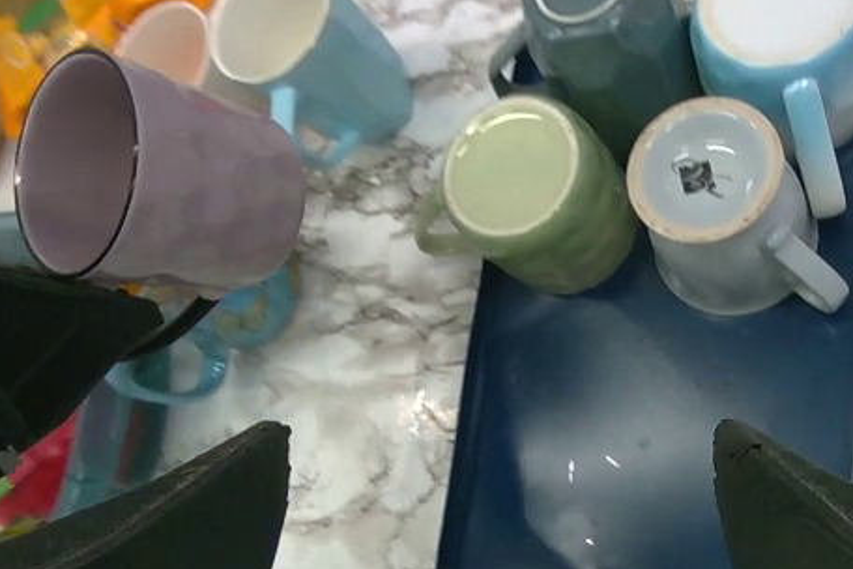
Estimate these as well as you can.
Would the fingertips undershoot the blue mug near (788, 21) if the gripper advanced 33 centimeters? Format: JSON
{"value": false}
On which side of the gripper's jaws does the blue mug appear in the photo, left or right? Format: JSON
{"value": "right"}
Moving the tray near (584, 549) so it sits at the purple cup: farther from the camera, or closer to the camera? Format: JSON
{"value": "closer"}
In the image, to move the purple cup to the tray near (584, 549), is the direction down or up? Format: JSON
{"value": "down"}
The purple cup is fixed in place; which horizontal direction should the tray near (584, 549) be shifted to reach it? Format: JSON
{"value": "left"}
